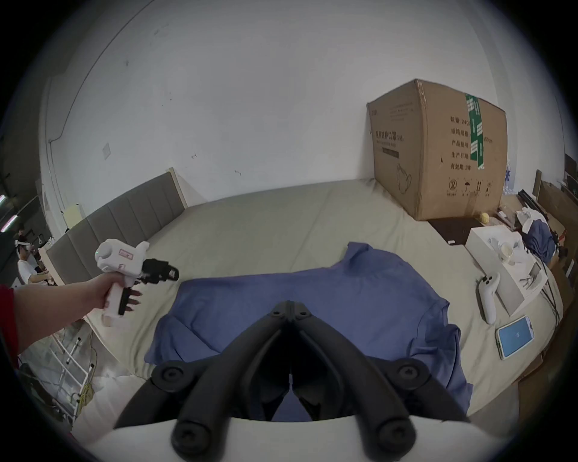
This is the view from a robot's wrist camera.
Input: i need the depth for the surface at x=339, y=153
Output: 0.993 metres
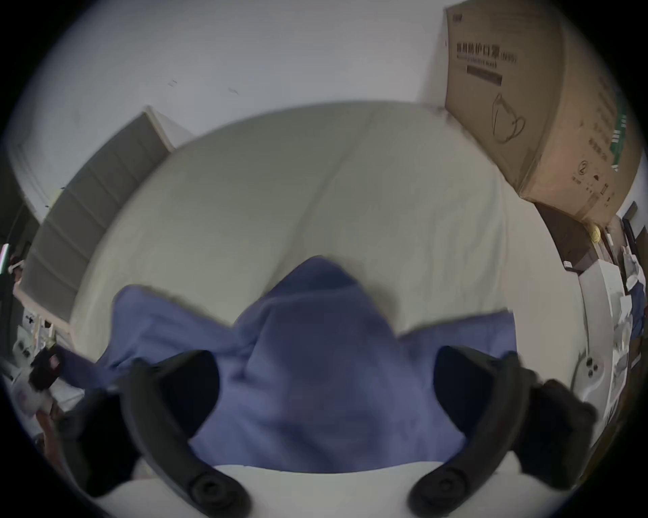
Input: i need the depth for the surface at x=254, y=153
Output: 0.429 metres
